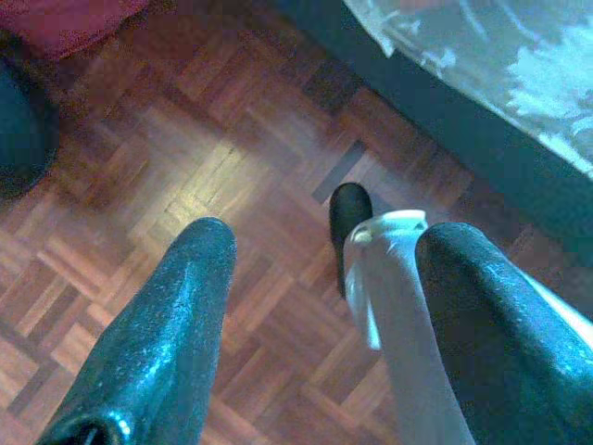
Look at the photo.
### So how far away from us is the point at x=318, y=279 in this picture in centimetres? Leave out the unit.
63.9

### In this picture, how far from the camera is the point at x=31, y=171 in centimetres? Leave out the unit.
56.3

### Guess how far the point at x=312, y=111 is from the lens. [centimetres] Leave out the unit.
62.6

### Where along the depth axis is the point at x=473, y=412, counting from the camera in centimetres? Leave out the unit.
7.3

